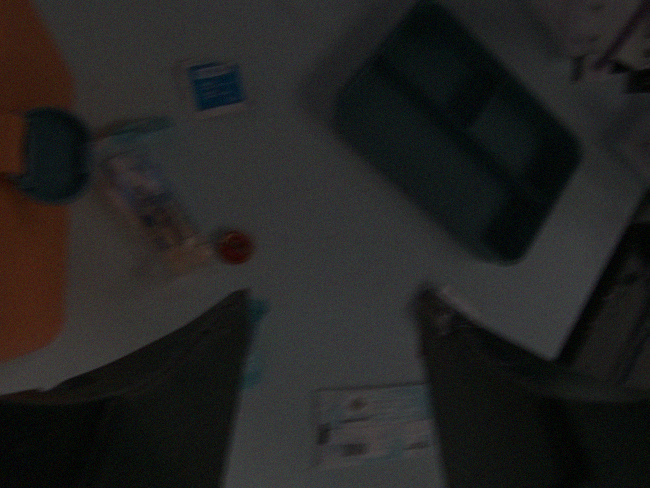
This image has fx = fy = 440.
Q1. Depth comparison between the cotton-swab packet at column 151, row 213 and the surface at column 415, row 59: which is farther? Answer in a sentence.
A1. The surface at column 415, row 59 is more distant.

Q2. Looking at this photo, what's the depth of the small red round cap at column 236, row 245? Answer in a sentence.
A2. The small red round cap at column 236, row 245 sits about 33.7 centimetres away.

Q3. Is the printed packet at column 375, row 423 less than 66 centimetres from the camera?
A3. Yep.

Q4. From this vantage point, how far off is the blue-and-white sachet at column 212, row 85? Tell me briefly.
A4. Looks like 34.8 centimetres.

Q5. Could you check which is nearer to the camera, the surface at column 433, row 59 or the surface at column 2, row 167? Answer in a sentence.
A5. The surface at column 2, row 167 is closer to the camera.

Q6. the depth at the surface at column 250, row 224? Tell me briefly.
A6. Roughly 34.8 centimetres from the viewpoint.

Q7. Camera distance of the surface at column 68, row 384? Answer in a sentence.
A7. The camera is 7.5 centimetres from the surface at column 68, row 384.

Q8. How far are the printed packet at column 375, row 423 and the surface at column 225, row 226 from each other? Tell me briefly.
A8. Estimated: 19.9 centimetres.

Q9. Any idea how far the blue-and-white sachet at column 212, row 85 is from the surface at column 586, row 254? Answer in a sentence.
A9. It's about 38.9 centimetres.

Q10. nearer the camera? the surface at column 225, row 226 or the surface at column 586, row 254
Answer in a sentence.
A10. The surface at column 225, row 226 is closest.

